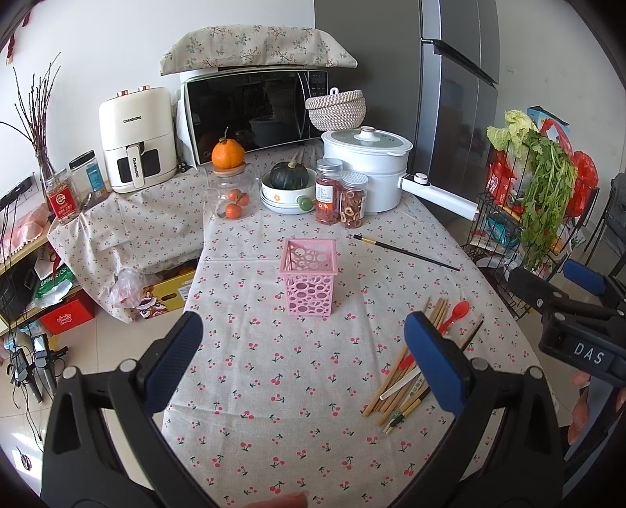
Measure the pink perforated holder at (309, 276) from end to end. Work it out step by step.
Physical size ≈ 12.0 cm
Endpoints: (307, 315), (309, 238)
Size in the image = √((309 − 307)² + (315 − 238)²) = 77 px
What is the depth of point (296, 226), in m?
0.563
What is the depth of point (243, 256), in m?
0.484
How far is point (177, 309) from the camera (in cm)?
74.4
